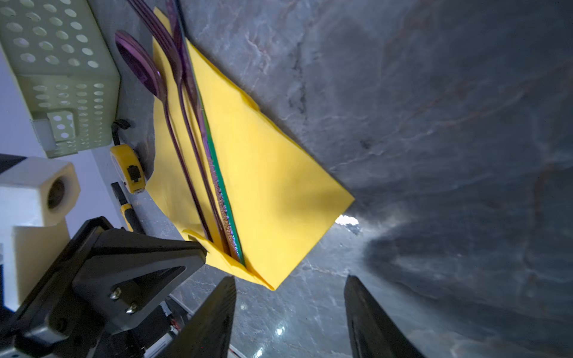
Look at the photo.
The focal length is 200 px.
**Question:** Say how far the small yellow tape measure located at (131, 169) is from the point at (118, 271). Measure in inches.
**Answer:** They're about 7 in apart.

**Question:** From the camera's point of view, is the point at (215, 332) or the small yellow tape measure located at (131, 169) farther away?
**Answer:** My answer is the small yellow tape measure located at (131, 169).

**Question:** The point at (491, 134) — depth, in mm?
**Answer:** Around 61 mm.

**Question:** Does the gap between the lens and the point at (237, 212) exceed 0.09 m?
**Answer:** yes

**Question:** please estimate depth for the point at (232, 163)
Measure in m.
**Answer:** 0.14 m, roughly.

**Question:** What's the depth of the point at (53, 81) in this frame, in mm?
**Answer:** It's 204 mm away.

